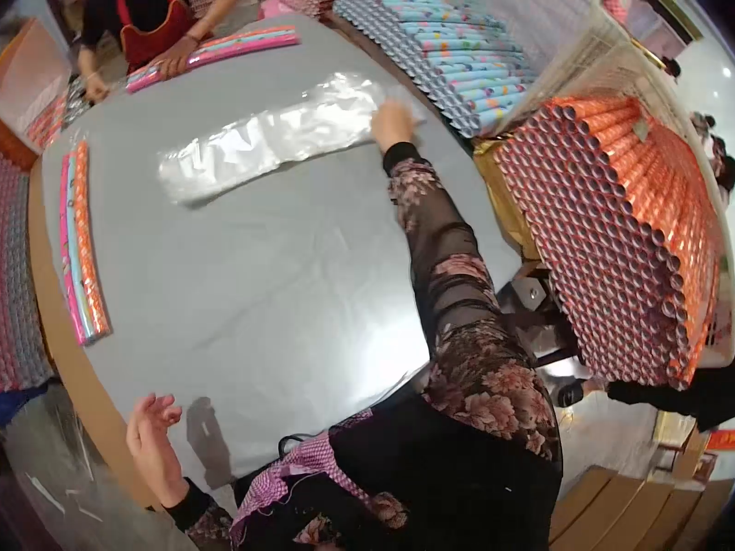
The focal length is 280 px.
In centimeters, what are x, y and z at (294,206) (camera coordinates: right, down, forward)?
(-12.1, -11.4, 45.1)

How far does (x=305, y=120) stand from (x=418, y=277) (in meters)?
0.378

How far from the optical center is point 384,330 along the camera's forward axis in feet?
1.528

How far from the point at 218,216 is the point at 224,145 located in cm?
14.2

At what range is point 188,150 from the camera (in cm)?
41.7

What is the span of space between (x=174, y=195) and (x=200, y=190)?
4.9 cm

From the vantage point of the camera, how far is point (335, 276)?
0.455 meters

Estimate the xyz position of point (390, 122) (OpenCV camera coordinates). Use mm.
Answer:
(40, -257, 426)

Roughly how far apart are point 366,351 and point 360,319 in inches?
2.07

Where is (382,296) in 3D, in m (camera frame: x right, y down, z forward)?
(0.025, 0.034, 0.473)

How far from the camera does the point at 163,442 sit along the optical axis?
0.855ft

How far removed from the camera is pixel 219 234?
0.412m

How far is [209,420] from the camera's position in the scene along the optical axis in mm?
361

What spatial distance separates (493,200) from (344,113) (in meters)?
0.340

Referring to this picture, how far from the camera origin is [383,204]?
49.3cm

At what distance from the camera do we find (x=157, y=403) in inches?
10.65

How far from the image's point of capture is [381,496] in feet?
0.454
